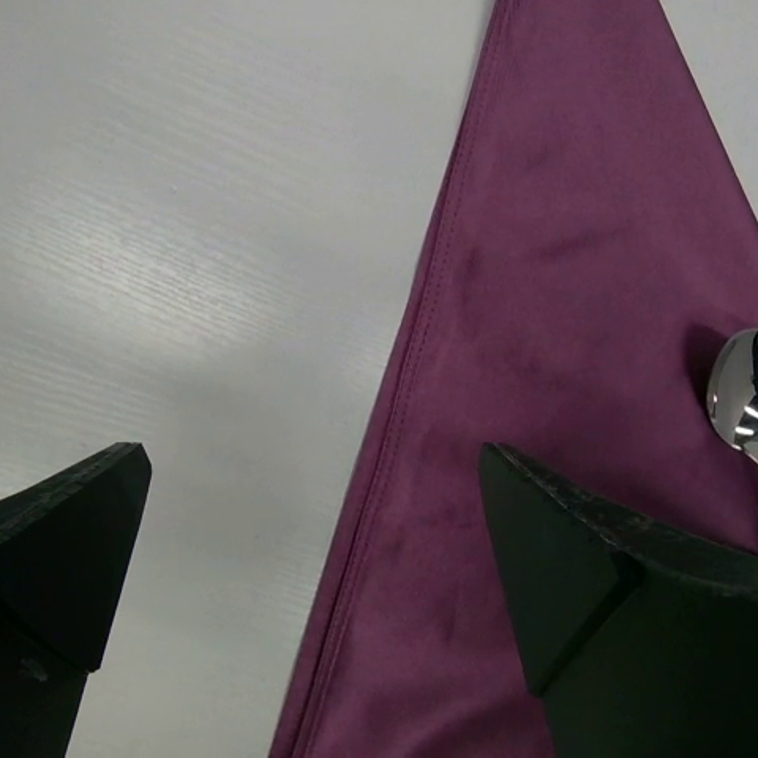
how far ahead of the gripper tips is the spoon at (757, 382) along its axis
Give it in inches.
3.6 in

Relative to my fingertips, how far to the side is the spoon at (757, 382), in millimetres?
194 mm right

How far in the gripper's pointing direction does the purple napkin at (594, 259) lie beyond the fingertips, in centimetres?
13.5 cm

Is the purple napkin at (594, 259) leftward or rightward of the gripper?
Right

